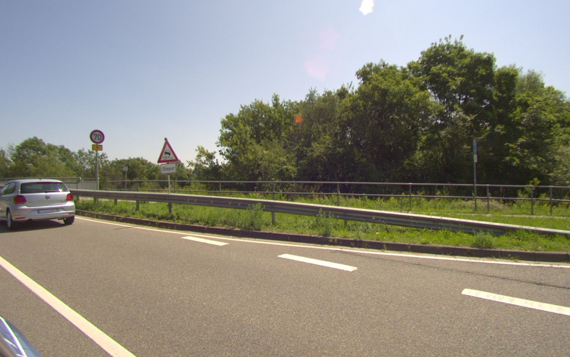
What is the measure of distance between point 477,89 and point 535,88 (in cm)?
793

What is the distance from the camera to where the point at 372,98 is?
22311 mm

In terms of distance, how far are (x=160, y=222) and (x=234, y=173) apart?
51.2 feet

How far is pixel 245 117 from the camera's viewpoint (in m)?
34.3

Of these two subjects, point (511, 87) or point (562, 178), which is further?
point (511, 87)

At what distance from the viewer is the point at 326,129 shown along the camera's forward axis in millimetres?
27275

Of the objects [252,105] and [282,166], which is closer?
[282,166]

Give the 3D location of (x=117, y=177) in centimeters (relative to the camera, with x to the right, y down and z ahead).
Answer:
(-3825, -24, 7423)

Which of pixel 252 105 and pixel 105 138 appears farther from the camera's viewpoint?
pixel 252 105

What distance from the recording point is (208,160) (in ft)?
106

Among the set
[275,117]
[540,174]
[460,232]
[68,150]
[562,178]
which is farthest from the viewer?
[68,150]

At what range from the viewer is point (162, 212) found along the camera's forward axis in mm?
11093

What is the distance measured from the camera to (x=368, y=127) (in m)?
21.5

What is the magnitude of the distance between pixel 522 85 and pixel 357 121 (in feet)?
51.7

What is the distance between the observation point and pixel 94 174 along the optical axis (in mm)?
68258

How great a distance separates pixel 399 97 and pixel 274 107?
13.7m

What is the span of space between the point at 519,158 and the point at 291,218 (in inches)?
787

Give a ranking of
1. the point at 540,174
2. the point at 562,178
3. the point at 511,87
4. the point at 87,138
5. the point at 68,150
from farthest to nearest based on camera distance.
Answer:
the point at 68,150 → the point at 511,87 → the point at 540,174 → the point at 562,178 → the point at 87,138

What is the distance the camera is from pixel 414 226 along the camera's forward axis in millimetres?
7615

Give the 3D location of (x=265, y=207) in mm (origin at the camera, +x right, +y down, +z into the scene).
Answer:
(-508, 745, 8746)

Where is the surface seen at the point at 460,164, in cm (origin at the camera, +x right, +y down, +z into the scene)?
(1131, -87, 2168)

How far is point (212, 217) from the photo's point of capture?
355 inches

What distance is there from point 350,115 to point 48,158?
173 ft
